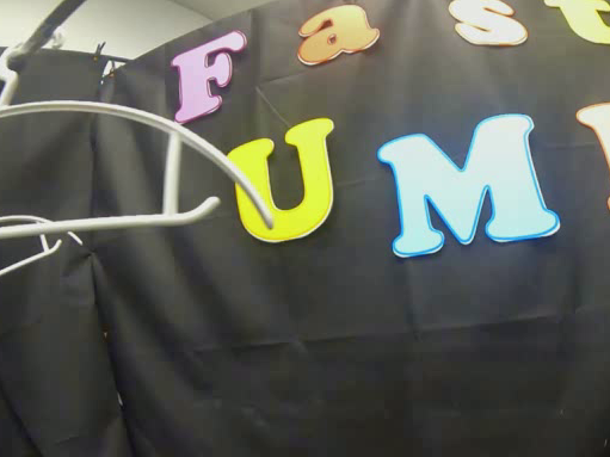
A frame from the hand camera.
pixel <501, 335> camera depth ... 61.5 centimetres
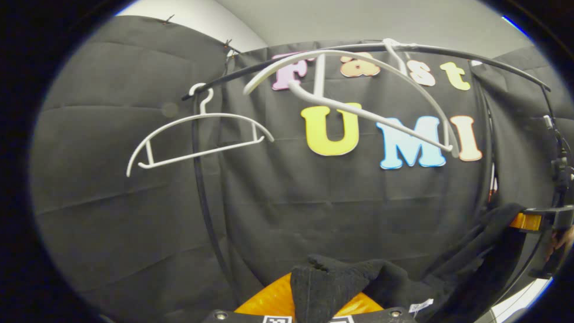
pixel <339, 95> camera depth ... 97.5 centimetres
